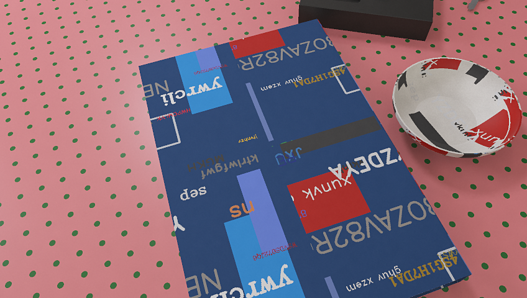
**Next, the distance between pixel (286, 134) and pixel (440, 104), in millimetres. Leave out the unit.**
137

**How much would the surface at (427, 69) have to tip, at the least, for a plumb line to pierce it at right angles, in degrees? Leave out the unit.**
58

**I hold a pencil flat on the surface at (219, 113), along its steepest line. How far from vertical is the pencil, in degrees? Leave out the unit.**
90

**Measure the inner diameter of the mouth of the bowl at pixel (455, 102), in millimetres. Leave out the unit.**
92

